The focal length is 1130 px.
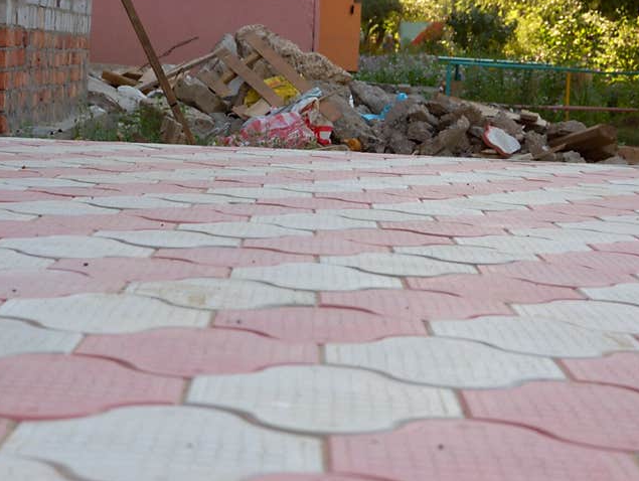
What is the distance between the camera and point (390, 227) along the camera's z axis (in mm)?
3375

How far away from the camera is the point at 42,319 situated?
201 cm

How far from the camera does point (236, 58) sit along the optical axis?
35.4ft

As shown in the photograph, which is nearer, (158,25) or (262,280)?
(262,280)

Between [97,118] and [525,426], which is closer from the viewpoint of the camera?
[525,426]

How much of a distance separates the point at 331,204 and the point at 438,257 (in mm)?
979

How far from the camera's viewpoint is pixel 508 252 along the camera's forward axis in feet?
9.99

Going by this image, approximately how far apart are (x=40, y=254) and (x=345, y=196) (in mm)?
1652

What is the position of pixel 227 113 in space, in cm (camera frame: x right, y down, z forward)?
(-85, -118, 1049)

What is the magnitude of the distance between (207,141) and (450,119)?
7.66 feet

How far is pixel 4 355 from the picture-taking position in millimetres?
1761

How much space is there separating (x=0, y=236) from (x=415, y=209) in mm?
1509

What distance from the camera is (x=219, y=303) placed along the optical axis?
2217mm

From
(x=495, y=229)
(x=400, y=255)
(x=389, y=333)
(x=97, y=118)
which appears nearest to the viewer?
(x=389, y=333)

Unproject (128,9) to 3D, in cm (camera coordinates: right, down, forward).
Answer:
(-125, -151, 737)

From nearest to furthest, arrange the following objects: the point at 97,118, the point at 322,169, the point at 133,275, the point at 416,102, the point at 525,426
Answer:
the point at 525,426 < the point at 133,275 < the point at 322,169 < the point at 97,118 < the point at 416,102

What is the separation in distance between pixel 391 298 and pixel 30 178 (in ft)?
7.20

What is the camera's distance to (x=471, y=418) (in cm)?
159

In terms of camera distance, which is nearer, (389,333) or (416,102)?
(389,333)

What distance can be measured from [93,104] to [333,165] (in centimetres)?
445

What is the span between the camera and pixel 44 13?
277 inches

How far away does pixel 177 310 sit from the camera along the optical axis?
84.2 inches

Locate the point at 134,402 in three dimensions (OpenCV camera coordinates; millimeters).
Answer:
(-258, 225, 1564)
